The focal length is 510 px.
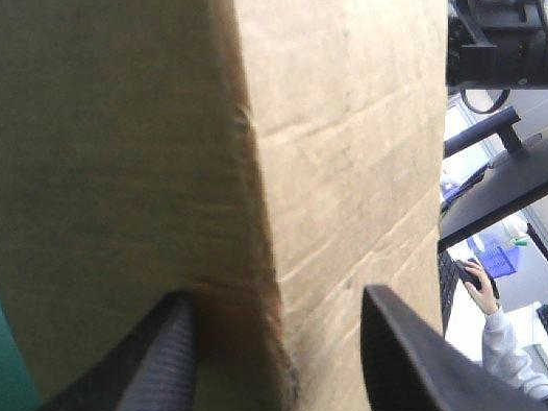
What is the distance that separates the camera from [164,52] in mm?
97

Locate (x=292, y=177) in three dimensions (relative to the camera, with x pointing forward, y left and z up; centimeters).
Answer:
(11.2, -0.4, 0.6)

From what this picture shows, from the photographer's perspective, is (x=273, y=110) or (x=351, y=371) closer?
(x=273, y=110)

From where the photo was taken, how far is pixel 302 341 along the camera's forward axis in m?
0.123

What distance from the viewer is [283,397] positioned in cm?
11.9

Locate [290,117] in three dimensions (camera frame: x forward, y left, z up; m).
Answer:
(0.110, -0.003, 0.019)

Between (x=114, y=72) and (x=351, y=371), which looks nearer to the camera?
(x=114, y=72)

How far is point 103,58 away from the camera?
10.4 centimetres

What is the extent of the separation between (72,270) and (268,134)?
0.069 metres

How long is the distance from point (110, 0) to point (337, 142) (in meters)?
0.063

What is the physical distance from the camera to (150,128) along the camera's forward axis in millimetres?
105

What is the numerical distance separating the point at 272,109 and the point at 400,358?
52 millimetres

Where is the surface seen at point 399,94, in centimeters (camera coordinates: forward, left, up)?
(17.3, -4.2, 3.7)

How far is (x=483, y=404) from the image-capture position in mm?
72

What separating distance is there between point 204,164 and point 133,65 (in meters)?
0.024

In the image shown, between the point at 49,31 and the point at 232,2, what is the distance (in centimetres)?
4.4

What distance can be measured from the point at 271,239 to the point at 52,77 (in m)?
0.059

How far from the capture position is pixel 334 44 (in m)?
0.126

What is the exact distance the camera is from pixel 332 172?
0.132 meters

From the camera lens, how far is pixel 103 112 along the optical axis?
109 mm
